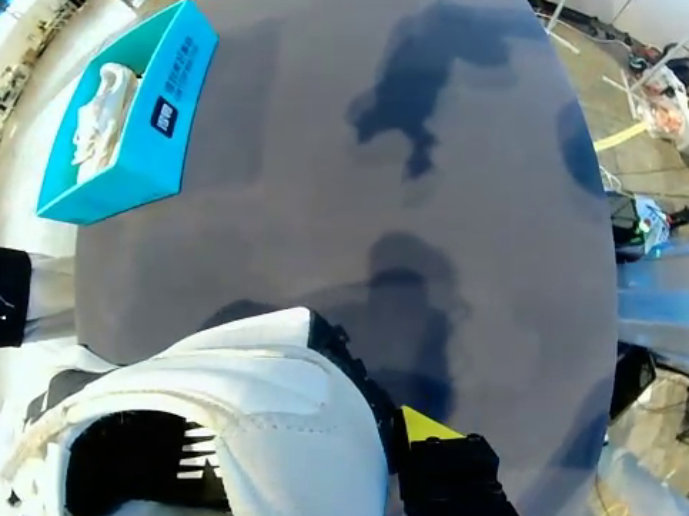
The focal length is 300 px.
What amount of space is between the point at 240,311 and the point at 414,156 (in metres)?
0.301

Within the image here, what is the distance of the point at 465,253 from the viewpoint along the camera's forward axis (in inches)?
13.45

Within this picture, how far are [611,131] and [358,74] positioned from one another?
153.7 centimetres

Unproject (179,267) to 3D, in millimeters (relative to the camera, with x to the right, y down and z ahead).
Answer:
(-247, 7, 401)

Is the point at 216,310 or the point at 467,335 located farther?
the point at 216,310

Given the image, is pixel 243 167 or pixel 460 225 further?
pixel 243 167

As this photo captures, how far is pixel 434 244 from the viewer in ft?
1.144

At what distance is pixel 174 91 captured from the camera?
37.4 cm

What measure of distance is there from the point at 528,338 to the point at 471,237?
0.147 metres

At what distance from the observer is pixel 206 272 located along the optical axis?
39.2 centimetres

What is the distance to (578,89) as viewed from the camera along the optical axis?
105.8cm

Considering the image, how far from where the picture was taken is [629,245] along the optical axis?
0.642 metres

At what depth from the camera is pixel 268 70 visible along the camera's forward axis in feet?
1.401

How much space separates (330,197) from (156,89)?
1.056ft

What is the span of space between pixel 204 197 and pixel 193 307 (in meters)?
0.159

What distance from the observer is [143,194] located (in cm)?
39.2

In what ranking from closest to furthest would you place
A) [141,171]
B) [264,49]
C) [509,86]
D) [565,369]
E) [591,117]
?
[565,369]
[141,171]
[509,86]
[264,49]
[591,117]

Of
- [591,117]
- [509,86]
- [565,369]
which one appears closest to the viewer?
[565,369]

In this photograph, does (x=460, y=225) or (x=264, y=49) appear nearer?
(x=460, y=225)

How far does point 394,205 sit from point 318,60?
0.285 metres

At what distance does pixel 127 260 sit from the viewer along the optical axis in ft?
1.391

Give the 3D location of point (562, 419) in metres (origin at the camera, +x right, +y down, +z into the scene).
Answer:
(0.296, 0.216, 0.288)

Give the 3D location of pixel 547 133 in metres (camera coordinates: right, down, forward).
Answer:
(0.286, -0.195, 0.342)
